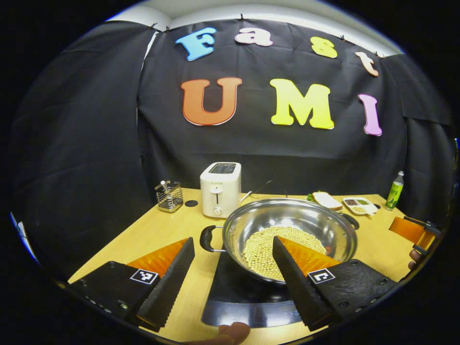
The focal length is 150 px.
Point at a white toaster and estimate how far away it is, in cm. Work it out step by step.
Location: (220, 178)
Opposite edges: (201, 189), (240, 189)
Size in pixels = 240 - 201 = 39 px
Real size ≈ 12.4 cm
Distance = focal length * real size / size in pixels = 150 * 12.4 / 39 = 47.7 cm
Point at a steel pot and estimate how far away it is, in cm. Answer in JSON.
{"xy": [298, 213], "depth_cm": 35.8}
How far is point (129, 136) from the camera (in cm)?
66.3
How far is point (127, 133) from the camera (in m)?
0.648
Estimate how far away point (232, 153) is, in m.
0.785
